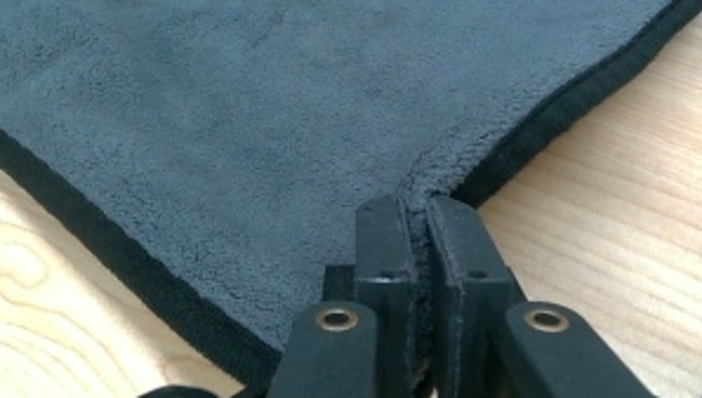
From where the picture was taken, the point at (130, 354) is about 0.15 metres away.
In camera coordinates, the point at (267, 83) has a depth of 0.20 metres.
The photo places the point at (161, 151) at a depth of 0.18 metres.
